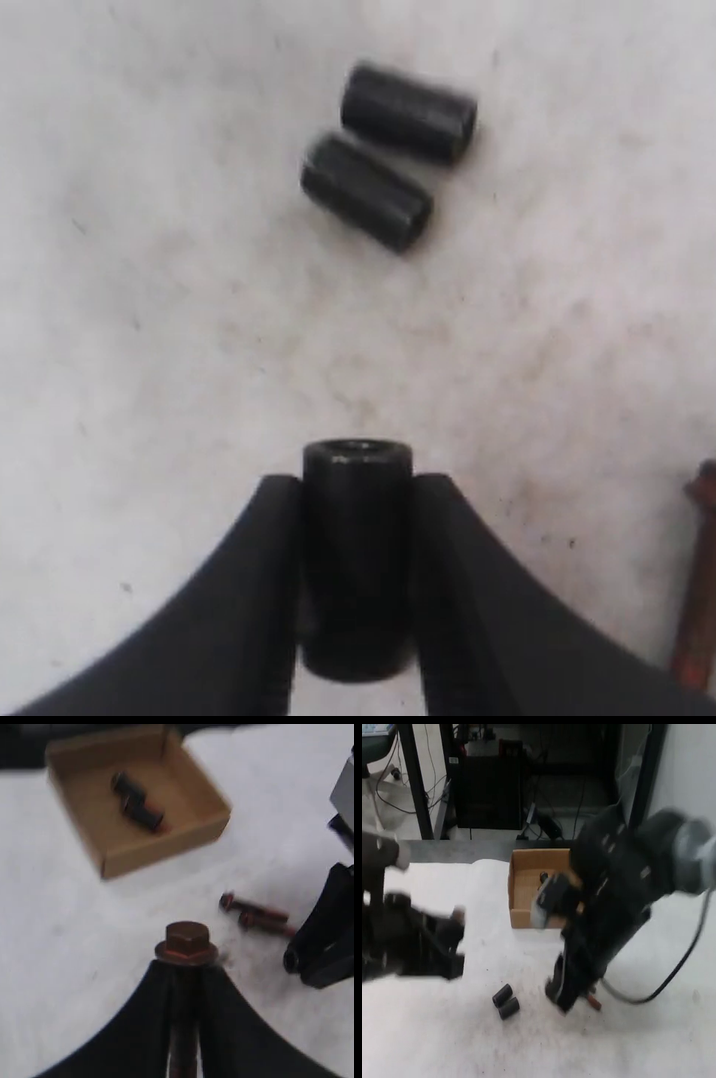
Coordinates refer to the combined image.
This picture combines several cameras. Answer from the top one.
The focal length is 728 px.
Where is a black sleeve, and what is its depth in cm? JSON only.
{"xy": [356, 567], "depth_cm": 10.6}
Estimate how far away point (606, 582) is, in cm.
19.5
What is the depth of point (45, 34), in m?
0.228
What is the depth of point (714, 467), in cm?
18.0
